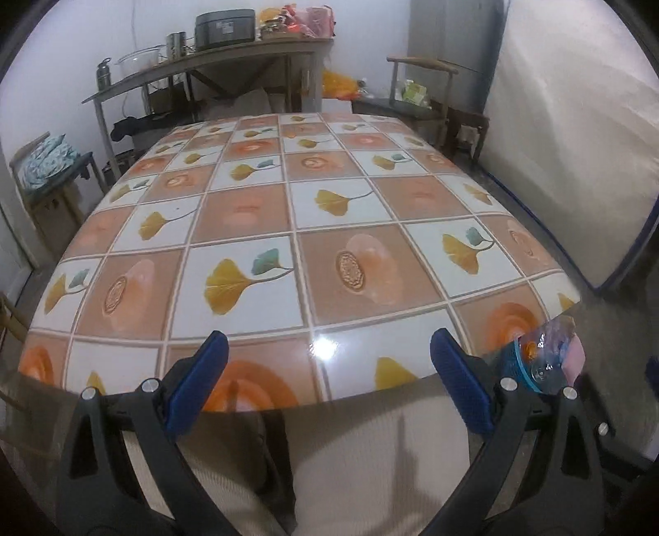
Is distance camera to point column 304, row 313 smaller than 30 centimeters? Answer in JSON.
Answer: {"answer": true}
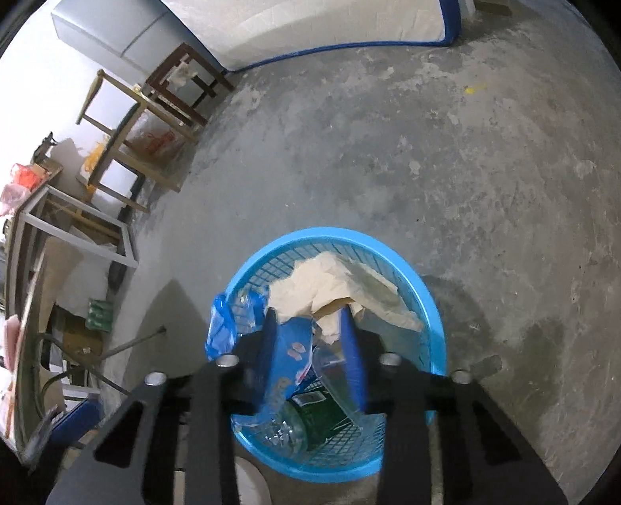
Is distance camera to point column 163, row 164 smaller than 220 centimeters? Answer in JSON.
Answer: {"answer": true}
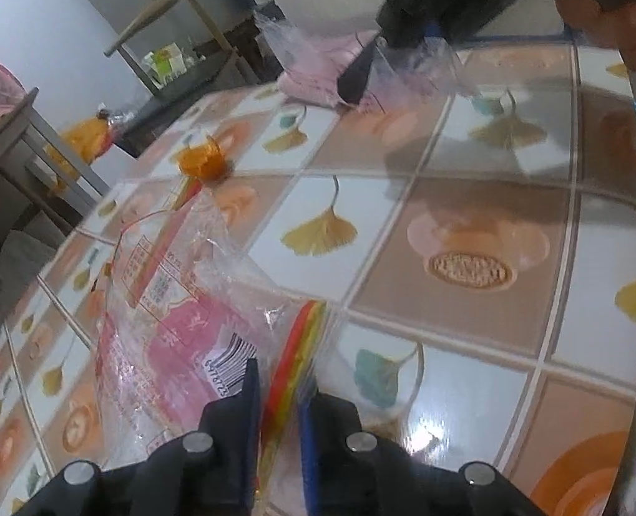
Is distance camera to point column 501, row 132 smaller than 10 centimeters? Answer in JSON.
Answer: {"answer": false}
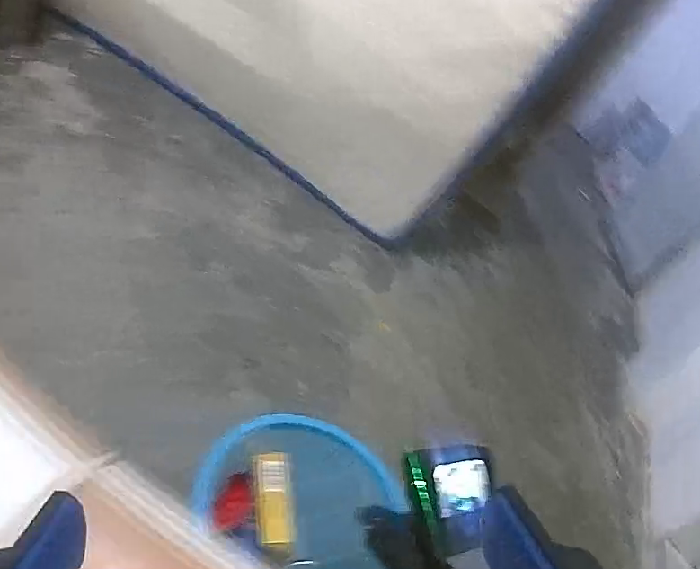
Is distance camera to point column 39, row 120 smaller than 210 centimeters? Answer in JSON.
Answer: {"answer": true}
